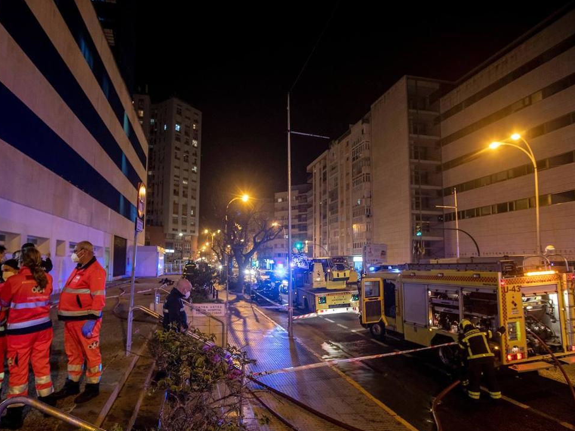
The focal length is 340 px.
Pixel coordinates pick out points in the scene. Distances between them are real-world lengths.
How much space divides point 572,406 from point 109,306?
1406 cm

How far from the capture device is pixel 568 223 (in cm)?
3015

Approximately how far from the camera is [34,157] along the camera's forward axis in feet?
46.4

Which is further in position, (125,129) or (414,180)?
(414,180)

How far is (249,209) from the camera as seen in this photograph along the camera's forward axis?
30.7 meters

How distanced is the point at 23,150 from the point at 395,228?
4104cm

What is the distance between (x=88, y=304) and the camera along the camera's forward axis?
13.8ft

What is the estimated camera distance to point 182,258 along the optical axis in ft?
251

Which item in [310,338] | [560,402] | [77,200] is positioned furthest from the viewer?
[77,200]

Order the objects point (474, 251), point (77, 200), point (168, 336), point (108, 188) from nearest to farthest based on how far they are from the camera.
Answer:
point (168, 336) → point (77, 200) → point (108, 188) → point (474, 251)

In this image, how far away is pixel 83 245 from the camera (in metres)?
4.55

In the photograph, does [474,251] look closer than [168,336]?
No

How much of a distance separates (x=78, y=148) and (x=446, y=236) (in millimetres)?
40537

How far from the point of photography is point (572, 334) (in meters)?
7.47

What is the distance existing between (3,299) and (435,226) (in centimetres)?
4661

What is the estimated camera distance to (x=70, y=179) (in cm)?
1827

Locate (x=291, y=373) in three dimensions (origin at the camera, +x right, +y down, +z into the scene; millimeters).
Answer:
(57, 3393, 7353)

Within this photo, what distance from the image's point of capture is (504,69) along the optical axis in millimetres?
37061

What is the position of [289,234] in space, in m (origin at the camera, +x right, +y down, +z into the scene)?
(0.03, 0.65, 11.36)

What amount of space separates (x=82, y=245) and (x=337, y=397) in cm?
485

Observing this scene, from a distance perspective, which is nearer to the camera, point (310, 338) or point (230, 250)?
point (310, 338)

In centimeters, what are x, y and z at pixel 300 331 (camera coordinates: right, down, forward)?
(42, 404, 1195)

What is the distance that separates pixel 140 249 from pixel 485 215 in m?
39.0
